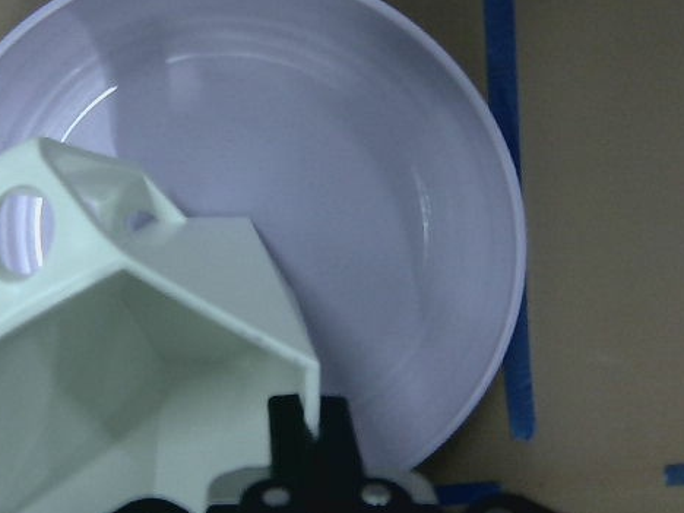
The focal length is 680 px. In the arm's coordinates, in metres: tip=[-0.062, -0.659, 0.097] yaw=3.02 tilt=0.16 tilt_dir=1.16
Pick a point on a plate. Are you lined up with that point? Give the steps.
Plate: pixel (279, 100)
Spot straight below the gripper: (307, 282)
Offset right in the image ~ -0.010 m
Offset up in the image ~ 0.066 m
Image right, in the arm's axes = (cos(yaw), sin(yaw)) = (cos(3.02), sin(3.02)) = (-0.993, 0.121)
Image up, in the arm's axes = (-sin(yaw), cos(yaw)) = (-0.121, -0.993)
Move = offset right * image right + offset up * image up = -0.010 * (-0.993, 0.121) + 0.066 * (-0.121, -0.993) = (0.002, -0.067) m
Target = tip + move = (-0.062, -0.659) + (0.002, -0.067) = (-0.060, -0.726) m
Distance to move = sqrt(0.002**2 + (-0.067)**2) = 0.067 m
Lined up (within 0.02 m)? 0.067 >= 0.02, so no
